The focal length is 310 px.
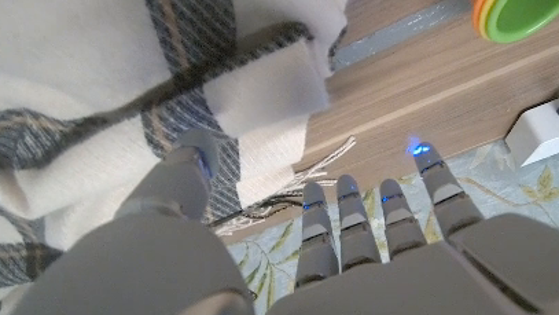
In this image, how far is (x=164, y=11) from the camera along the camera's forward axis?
15.8 cm

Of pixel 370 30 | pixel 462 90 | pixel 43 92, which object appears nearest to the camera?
pixel 43 92

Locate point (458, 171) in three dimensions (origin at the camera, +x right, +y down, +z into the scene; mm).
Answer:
(261, 18, 413)

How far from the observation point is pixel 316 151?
324mm

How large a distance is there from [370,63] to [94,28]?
0.171 m

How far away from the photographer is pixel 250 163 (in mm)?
272

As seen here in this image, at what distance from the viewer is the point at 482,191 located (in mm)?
387

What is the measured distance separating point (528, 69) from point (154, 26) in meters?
0.326

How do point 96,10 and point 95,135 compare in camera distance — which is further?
point 95,135

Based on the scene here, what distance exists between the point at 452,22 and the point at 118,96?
22.3cm

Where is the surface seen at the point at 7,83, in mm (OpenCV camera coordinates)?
(-134, -33, 180)

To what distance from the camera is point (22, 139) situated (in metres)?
0.202

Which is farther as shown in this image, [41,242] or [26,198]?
[41,242]

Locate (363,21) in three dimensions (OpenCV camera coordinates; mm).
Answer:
(56, -81, 201)

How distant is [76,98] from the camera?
19.0 centimetres

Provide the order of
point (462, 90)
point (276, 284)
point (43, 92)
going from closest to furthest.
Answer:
point (43, 92) → point (462, 90) → point (276, 284)

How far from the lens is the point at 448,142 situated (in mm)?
376

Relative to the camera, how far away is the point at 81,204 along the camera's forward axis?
0.723 feet

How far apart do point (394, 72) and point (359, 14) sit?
0.069 metres

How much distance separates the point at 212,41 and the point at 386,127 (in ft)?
0.667

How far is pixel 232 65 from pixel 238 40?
0.052 ft

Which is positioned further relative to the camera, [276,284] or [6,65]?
[276,284]

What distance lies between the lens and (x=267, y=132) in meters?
0.257
